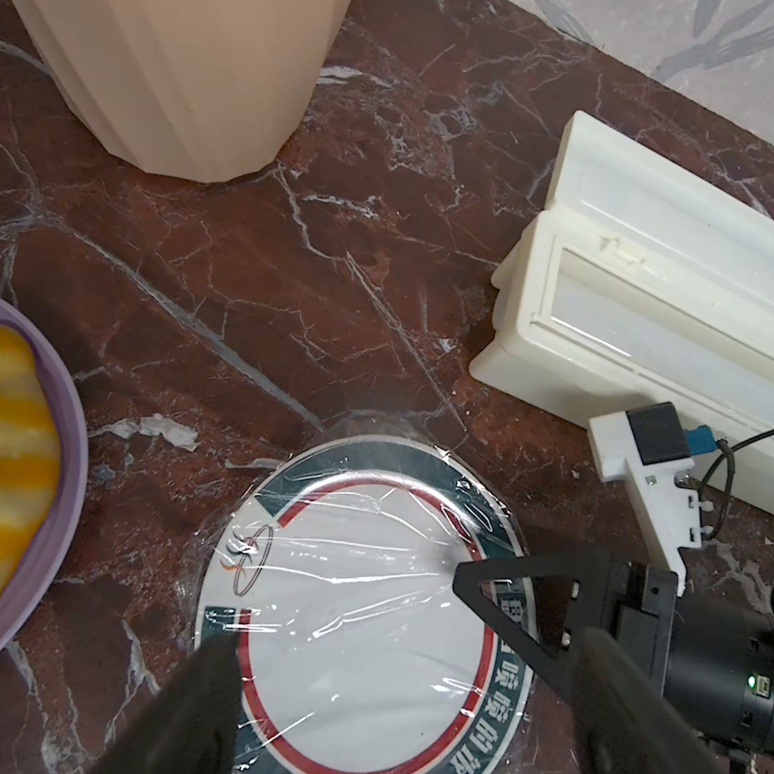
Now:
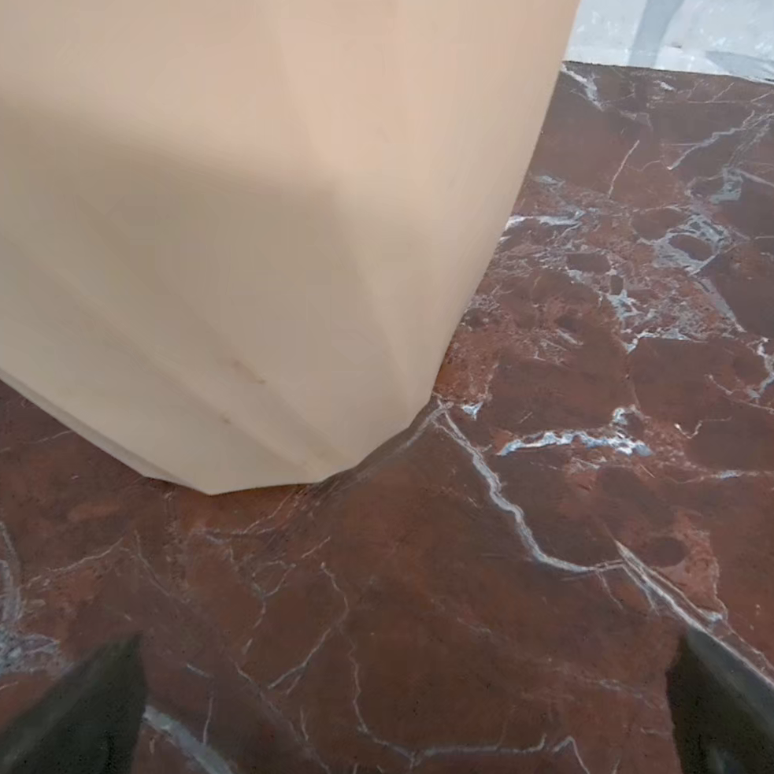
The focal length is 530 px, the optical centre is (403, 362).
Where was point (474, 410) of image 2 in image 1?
[297, 174]
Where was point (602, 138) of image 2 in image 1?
[432, 34]
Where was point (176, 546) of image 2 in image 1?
[125, 193]
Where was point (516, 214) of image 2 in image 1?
[356, 68]
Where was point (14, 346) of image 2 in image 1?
[92, 63]
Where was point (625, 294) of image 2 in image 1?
[402, 140]
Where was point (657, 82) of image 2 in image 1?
[488, 3]
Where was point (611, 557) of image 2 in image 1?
[342, 255]
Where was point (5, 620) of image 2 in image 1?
[32, 201]
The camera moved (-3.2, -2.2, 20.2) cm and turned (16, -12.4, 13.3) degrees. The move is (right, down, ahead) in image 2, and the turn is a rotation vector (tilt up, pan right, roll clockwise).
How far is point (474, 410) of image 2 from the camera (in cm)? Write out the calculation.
Match in image 1: (297, 174)
Lens distortion: small, but non-square pixels can throw off triangulation
Depth ≈ 20.1 cm
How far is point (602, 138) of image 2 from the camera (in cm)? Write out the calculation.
Match in image 1: (432, 34)
Lens distortion: small, but non-square pixels can throw off triangulation
Depth ≈ 31.1 cm
